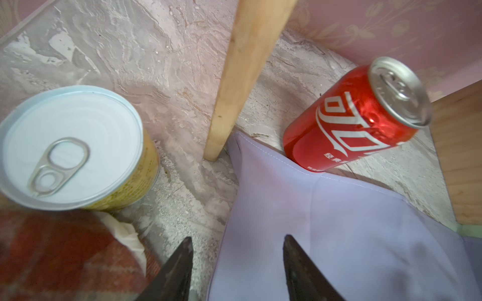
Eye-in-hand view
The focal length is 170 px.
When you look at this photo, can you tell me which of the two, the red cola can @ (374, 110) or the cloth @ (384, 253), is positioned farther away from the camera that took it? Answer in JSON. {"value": "cloth"}
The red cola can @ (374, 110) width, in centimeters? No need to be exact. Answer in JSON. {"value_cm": 6}
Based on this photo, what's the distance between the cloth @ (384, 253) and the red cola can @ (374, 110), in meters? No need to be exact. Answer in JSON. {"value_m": 0.19}
